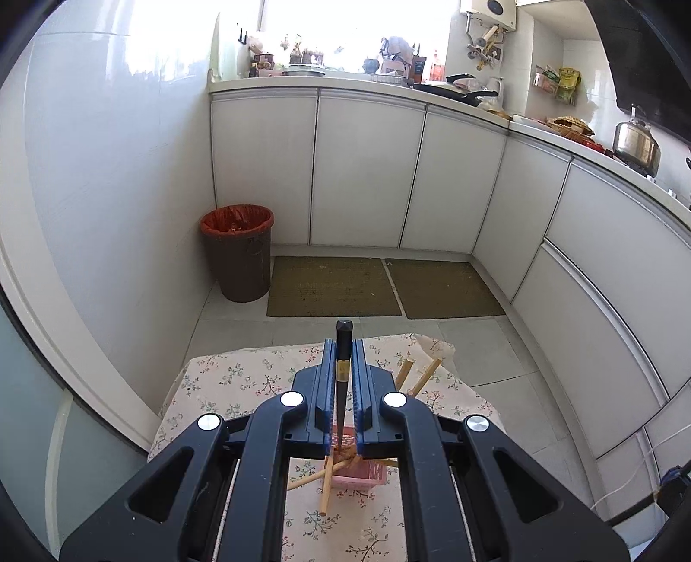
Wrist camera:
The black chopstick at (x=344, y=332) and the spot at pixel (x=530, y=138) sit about 1.115m from each other.
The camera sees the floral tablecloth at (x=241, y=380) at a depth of 0.420m.
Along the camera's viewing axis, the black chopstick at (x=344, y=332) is 0.122m out.
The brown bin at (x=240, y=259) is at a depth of 0.826m.
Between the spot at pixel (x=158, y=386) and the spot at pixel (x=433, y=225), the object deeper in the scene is the spot at pixel (x=433, y=225).
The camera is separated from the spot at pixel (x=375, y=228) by 1.130m.
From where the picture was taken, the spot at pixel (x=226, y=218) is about 0.920m away.
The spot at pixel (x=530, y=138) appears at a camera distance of 0.737m.
